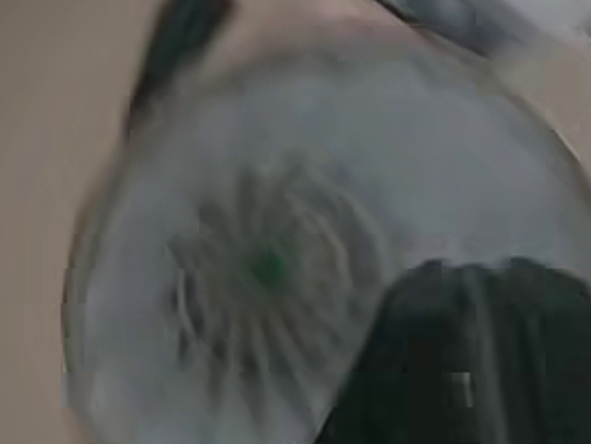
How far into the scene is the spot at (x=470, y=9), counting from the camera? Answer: ~13.4 centimetres
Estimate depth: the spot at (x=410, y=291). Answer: ~8.1 centimetres
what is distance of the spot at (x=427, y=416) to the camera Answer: ~6.3 centimetres
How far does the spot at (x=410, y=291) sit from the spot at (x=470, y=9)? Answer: ~7.0 centimetres
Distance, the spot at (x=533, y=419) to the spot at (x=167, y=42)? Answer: ~15.3 centimetres
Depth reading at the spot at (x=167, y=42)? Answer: ~19.7 centimetres
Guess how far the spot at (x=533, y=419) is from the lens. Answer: ~6.2 centimetres
